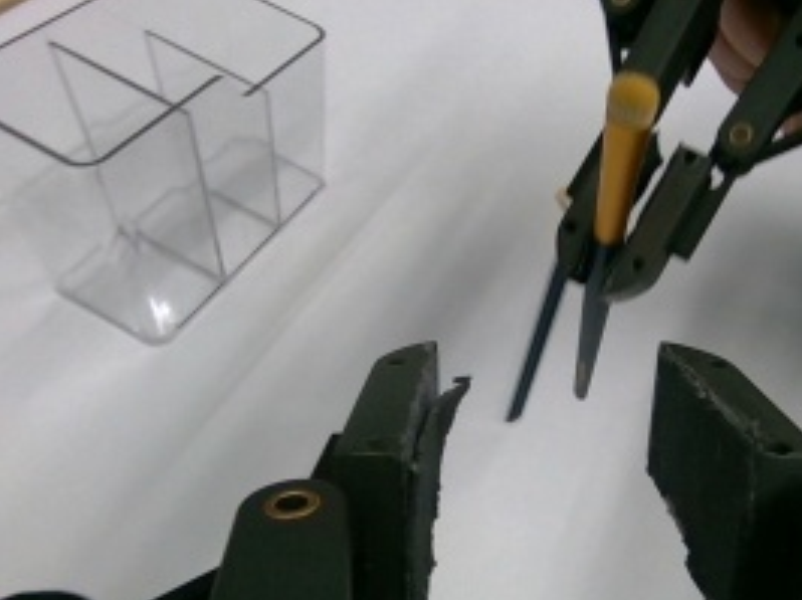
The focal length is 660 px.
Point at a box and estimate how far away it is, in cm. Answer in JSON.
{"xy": [140, 161], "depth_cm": 21.4}
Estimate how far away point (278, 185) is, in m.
0.303
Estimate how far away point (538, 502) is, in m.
0.279
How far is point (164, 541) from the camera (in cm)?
24.2
